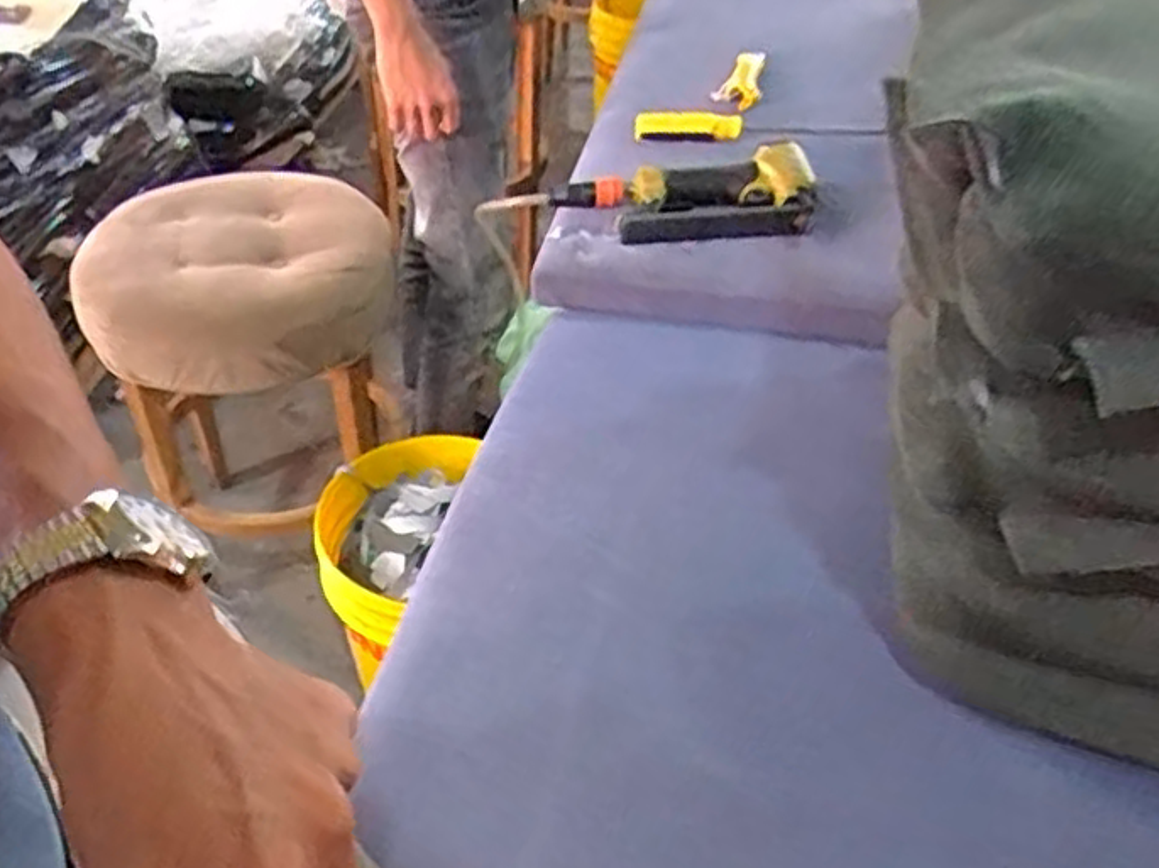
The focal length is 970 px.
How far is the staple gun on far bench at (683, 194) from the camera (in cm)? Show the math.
Endpoints: (551, 208), (806, 156)
True size ≈ 26.2 cm
Size in the image = √((806 − 551)² + (208 − 156)²) = 260 px
Distance from the camera = focal length × true size / size in the image = 970 × 26.2 / 260 = 97.7 cm
